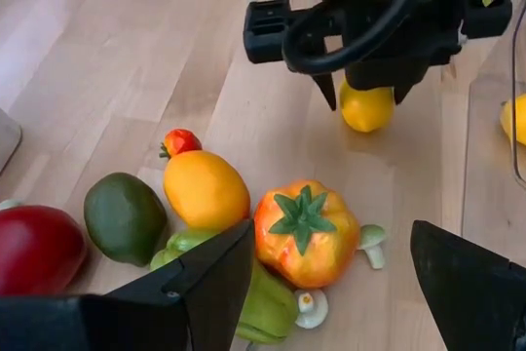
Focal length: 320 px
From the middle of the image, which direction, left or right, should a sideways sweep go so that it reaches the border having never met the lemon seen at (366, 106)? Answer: left
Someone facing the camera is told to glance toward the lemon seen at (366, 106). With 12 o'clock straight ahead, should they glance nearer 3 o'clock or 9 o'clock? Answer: 9 o'clock
